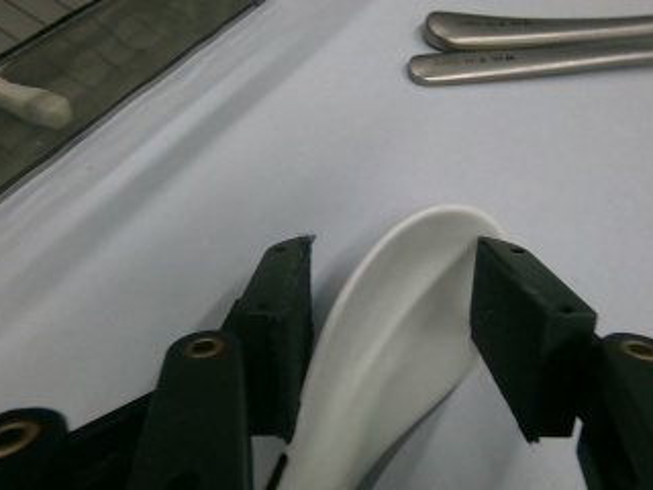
further back: the white spoon at (403, 315) or the spot at pixel (623, 166): spot at pixel (623, 166)
measured distance the spot at pixel (623, 166) to the white spoon at (403, 315) (centimeters): 10.2
more distant of the spot at pixel (517, 150) / the spot at pixel (70, 60): spot at pixel (517, 150)
the spot at pixel (382, 395) z-depth (centimeters): 9.0
